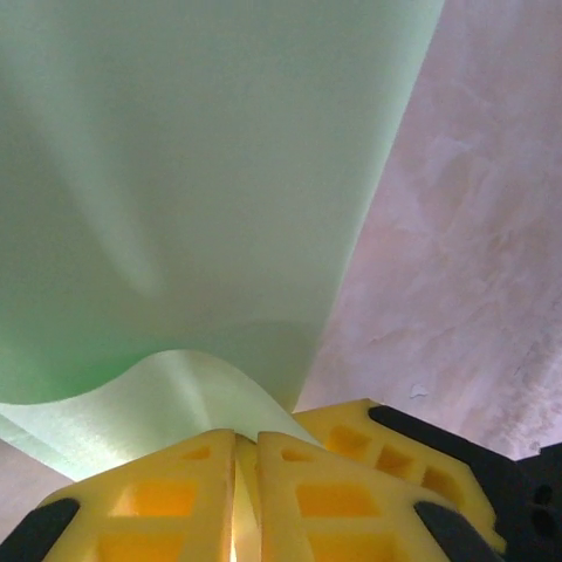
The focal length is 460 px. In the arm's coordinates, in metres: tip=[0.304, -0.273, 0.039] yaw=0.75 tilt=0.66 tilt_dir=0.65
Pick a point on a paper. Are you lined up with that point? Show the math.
Paper: pixel (129, 182)
Where the gripper would land if lowered vertically: (196, 400)
Error right in the image ≈ -0.008 m
Error up in the image ≈ 0.051 m
Image right, in the arm's axes = (cos(yaw), sin(yaw)) = (cos(0.75), sin(0.75)) = (0.732, 0.682)
Image up, in the arm's axes = (-sin(yaw), cos(yaw)) = (-0.682, 0.732)
Move = error right · image right + error up · image up = -0.008 · (0.732, 0.682) + 0.051 · (-0.682, 0.732) = (-0.041, 0.032) m
Target = tip + move = (0.304, -0.273) + (-0.041, 0.032) = (0.263, -0.241) m
Distance to move = √((-0.041)² + 0.032²) = 0.052 m
Lined up (within 0.02 m)? 0.052 ≥ 0.02, so no
